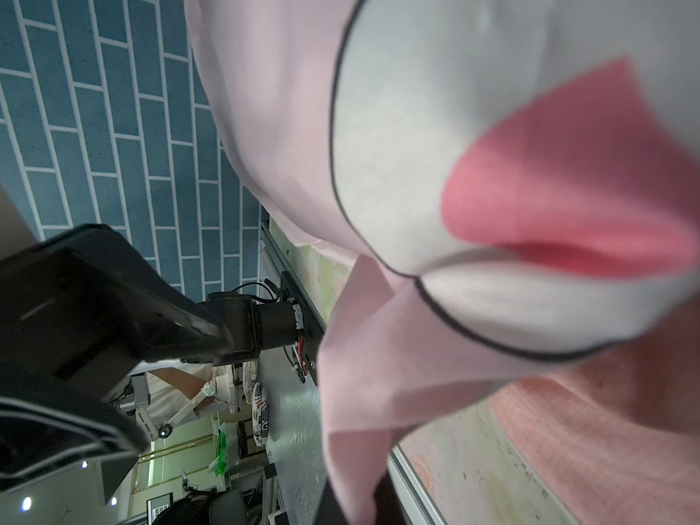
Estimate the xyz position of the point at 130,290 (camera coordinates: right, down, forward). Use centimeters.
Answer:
(-9.5, 1.1, 12.5)

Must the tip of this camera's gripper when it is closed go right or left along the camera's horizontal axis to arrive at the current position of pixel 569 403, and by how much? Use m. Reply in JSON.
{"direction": "right", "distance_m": 0.095}

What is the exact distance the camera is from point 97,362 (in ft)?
0.46

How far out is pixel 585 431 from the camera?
12.2 centimetres

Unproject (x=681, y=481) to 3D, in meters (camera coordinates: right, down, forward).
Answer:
(0.108, 0.066, 0.095)

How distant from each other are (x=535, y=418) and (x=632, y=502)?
0.04 m

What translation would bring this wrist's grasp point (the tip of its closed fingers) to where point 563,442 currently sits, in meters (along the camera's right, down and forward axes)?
(0.096, 0.023, 0.036)

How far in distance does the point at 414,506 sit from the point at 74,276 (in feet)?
0.88

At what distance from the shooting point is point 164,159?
1.795 feet

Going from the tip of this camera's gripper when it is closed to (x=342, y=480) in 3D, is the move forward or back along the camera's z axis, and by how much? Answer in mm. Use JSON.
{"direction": "back", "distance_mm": 27}

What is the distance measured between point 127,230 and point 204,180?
170mm

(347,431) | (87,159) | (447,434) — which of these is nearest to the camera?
(347,431)

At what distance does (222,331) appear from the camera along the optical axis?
14.1 cm

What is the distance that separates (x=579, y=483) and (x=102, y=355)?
0.22 m

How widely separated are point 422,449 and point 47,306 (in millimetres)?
236

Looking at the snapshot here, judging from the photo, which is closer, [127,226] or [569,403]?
[569,403]

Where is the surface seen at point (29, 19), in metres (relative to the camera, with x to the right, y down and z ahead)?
(-0.443, -0.314, 0.407)

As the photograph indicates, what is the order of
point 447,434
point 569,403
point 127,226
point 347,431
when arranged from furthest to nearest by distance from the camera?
point 127,226 → point 447,434 → point 569,403 → point 347,431

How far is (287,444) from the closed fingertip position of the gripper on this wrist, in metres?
0.58

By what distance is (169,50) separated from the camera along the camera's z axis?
483 mm

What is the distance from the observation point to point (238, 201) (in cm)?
63.8

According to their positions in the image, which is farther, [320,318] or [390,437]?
[320,318]

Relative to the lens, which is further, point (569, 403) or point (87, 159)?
point (87, 159)

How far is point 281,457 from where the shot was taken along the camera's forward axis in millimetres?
633

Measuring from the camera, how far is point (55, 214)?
1.657ft

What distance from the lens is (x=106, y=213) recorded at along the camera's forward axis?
0.54 meters
